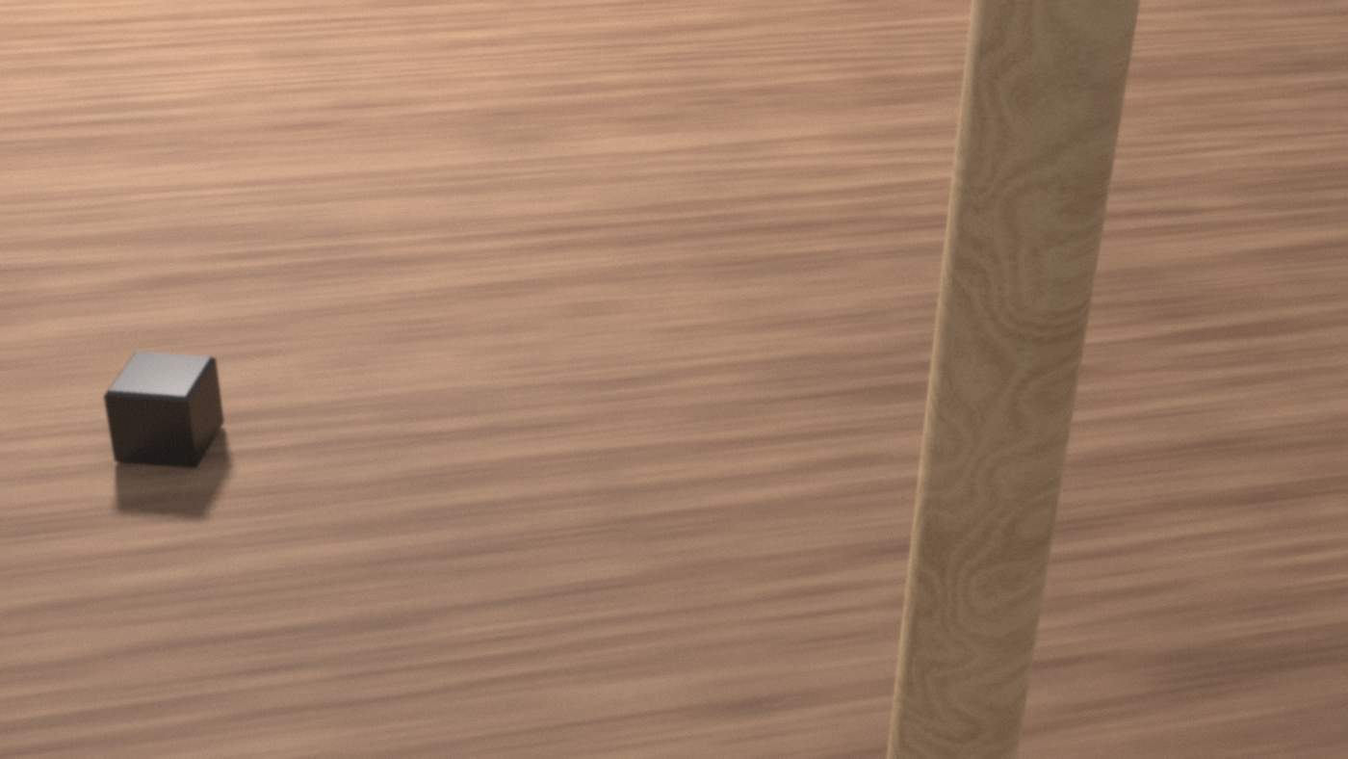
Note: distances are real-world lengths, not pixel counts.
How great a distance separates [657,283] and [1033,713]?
26.5 centimetres

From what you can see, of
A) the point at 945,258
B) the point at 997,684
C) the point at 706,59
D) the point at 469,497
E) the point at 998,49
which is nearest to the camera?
the point at 998,49

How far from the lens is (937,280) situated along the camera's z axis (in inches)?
27.44

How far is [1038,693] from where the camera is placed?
0.49 m

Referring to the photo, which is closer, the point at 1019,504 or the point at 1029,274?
the point at 1029,274

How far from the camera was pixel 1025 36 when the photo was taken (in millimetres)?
247

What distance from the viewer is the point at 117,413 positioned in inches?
22.17

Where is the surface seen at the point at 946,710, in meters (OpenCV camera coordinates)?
(0.047, 0.057, 0.309)

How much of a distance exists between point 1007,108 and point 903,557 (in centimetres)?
30.3

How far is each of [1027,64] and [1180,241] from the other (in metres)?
0.51

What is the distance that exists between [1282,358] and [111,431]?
1.348 feet

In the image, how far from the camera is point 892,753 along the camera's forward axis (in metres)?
0.33

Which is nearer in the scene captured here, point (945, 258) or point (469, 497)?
point (945, 258)

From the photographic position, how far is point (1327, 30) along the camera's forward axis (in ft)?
3.15

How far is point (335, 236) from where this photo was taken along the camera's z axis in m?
0.72

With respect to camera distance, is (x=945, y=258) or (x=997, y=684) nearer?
(x=945, y=258)

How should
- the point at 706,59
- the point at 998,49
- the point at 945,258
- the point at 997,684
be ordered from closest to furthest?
the point at 998,49, the point at 945,258, the point at 997,684, the point at 706,59

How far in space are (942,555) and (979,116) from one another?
7.7cm

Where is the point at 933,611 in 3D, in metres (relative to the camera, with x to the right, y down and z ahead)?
(0.044, 0.039, 0.301)

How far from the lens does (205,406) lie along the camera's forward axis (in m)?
0.57

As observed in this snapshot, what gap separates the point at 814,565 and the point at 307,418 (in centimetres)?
18.3

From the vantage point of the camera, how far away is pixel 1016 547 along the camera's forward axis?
290 mm

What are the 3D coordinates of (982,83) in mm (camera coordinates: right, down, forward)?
(44, -42, 255)
